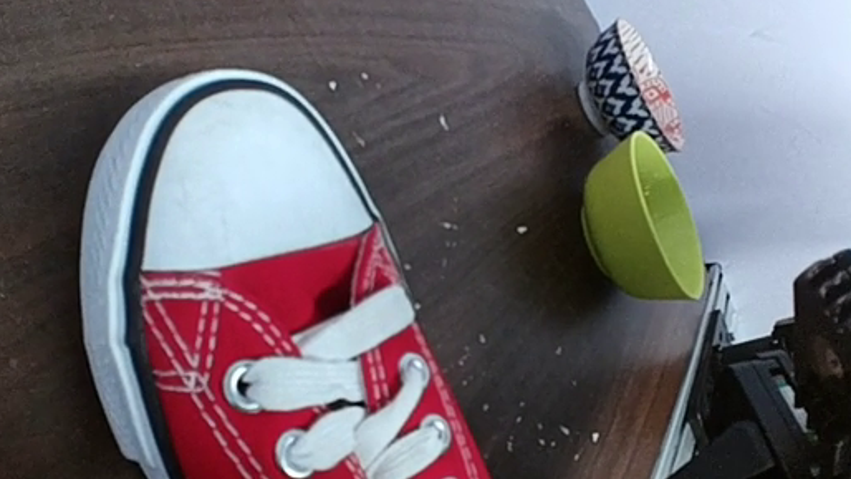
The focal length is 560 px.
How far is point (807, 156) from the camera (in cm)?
55.1
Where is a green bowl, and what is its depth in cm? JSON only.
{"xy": [641, 232], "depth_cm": 29.5}
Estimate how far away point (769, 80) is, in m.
0.534
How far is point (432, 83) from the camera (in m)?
0.257
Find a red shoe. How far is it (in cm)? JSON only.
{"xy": [277, 395], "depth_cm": 10.2}
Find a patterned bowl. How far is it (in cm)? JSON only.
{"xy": [626, 96], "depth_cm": 36.3}
